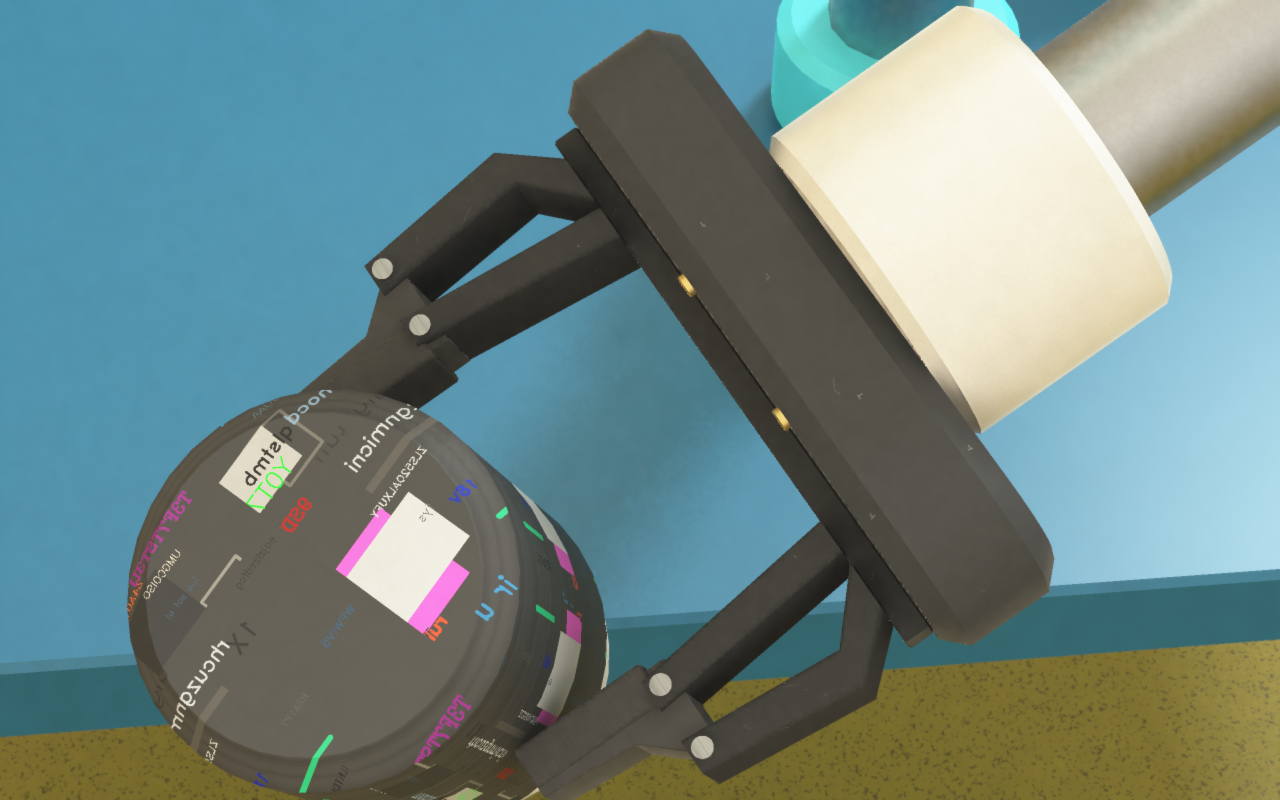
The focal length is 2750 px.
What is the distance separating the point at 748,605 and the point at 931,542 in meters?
0.040

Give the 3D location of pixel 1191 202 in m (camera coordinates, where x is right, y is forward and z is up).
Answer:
(0.161, 0.800, 0.058)

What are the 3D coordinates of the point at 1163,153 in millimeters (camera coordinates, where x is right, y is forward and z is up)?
(104, 546, 49)

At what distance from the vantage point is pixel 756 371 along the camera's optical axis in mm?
543

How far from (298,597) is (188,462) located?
0.037 meters

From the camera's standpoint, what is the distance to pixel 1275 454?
733 millimetres

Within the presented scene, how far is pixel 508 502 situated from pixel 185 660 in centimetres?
6.8

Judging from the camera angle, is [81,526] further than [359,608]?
Yes

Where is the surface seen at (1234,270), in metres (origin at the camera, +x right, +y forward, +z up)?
(0.169, 0.781, 0.037)

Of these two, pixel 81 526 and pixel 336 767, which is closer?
pixel 336 767

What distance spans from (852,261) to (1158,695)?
3.657 ft

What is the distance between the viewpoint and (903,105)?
538 mm

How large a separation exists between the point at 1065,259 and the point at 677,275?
0.083 meters

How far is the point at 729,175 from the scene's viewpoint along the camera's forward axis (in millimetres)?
549

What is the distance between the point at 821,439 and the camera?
535mm

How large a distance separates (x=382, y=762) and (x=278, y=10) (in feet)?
1.295

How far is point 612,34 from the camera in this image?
84.6 cm

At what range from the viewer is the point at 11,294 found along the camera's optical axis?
762 mm

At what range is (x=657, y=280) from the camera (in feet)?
1.867

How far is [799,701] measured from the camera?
1.761ft
